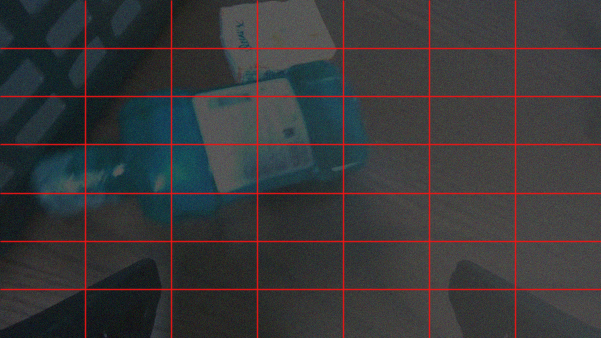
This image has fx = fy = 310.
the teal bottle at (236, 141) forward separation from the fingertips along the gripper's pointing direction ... 8.0 cm
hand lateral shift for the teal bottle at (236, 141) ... left: 3.4 cm
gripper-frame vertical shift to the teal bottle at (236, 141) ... up: 1.5 cm
